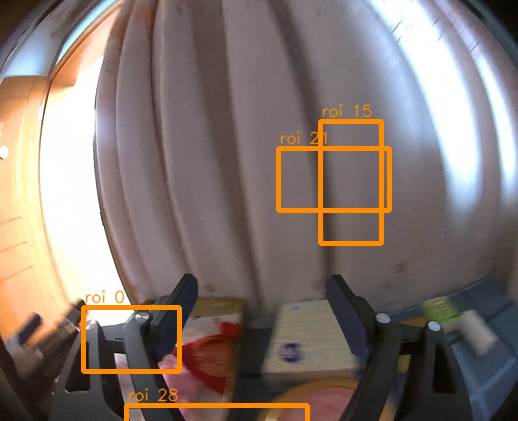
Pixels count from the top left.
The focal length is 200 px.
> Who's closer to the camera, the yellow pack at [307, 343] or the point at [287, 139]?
the yellow pack at [307, 343]
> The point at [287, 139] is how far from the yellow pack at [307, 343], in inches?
8.8 in
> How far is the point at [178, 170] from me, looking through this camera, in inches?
8.9 in
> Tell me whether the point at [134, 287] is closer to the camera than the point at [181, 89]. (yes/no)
no
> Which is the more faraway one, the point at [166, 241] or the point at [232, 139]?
the point at [166, 241]
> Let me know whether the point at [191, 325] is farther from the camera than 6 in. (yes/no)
yes
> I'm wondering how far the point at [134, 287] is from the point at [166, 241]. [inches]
5.4 in
